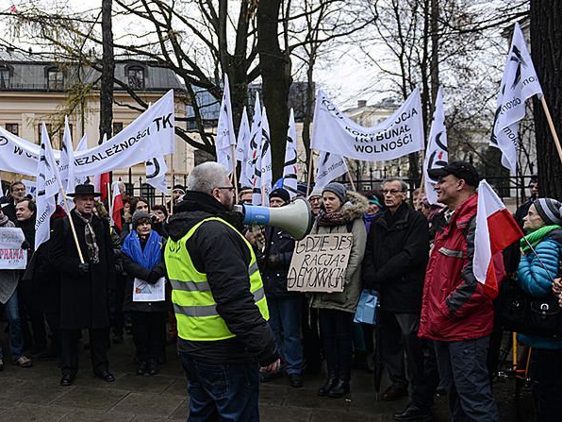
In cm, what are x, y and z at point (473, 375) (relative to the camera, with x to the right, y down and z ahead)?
(134, 114, 421)

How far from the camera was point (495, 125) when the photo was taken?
5722 millimetres

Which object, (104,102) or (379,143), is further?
(104,102)

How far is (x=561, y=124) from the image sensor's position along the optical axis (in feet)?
17.0

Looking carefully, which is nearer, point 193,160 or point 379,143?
point 379,143

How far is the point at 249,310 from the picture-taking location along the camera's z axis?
3.40 m

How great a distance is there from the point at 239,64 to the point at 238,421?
13885 mm

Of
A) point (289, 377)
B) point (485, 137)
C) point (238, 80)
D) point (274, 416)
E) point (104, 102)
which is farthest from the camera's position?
point (485, 137)

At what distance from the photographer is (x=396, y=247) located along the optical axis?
5.55m

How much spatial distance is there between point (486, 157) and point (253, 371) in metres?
22.7

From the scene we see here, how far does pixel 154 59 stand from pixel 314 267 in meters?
12.4

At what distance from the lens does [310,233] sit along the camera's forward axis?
6219 millimetres

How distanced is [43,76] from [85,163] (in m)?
42.4

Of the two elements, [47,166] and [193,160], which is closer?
[47,166]

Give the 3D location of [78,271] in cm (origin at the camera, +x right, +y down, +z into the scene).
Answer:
(-211, 63, 626)

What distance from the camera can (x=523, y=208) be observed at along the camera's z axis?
687cm

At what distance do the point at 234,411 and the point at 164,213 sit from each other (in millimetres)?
4633

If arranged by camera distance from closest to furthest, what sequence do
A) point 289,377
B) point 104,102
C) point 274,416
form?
point 274,416 → point 289,377 → point 104,102

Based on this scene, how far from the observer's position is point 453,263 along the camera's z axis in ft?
14.2

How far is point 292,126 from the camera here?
9.17 m

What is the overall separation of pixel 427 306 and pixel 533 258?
2.71 ft

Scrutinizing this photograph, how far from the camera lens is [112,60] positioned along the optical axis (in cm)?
1079

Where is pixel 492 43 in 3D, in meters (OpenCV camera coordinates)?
(4.82, -3.80, 13.80)
